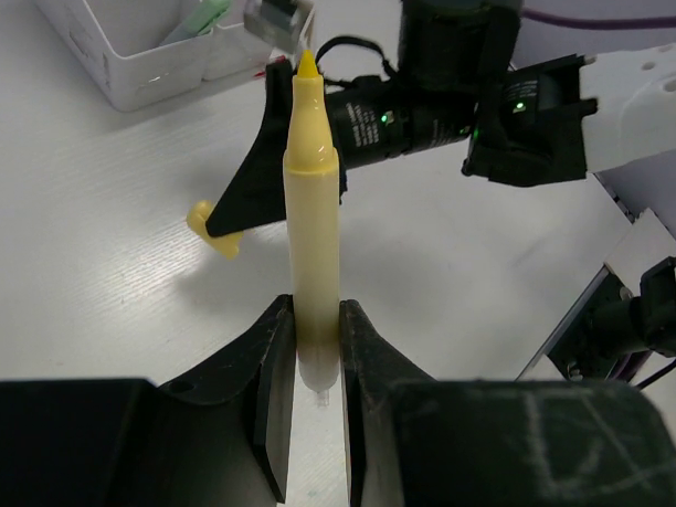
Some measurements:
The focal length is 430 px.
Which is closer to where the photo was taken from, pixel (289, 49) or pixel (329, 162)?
That would be pixel (329, 162).
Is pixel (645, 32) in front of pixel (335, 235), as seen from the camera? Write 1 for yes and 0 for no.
0
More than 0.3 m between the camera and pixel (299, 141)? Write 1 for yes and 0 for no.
0
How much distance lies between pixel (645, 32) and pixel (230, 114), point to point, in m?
Best guess: 0.594 m.
